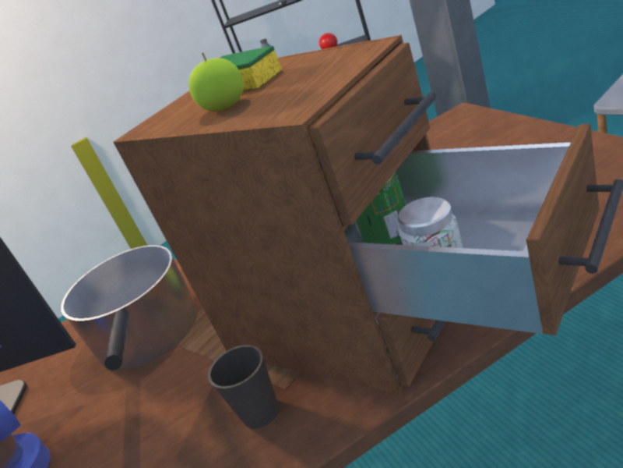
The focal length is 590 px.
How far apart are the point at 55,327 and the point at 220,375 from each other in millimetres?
296

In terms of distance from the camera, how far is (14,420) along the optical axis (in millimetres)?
807

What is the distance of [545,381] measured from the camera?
1.754 metres

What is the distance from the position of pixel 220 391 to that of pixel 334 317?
17.0cm

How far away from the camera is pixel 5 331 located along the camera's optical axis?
0.895 metres

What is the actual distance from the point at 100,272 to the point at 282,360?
43.5 centimetres

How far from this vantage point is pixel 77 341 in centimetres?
111.6

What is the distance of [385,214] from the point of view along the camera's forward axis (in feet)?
2.490

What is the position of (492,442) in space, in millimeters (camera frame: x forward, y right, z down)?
(1644, 501, 577)

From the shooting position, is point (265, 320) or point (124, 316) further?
point (124, 316)

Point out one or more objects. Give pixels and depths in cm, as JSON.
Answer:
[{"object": "pot", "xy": [144, 315], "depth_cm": 94.7}, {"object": "cup", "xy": [248, 393], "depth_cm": 73.8}]

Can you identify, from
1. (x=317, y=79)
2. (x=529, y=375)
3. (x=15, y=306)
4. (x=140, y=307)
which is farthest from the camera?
(x=529, y=375)

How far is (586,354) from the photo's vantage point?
5.864 feet

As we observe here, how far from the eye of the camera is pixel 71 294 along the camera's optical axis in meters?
1.037

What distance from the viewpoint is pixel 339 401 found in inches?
30.37

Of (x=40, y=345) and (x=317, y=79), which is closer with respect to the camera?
(x=317, y=79)

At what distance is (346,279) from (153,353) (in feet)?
1.493

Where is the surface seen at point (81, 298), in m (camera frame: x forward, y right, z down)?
(1.059, -0.410, 0.115)
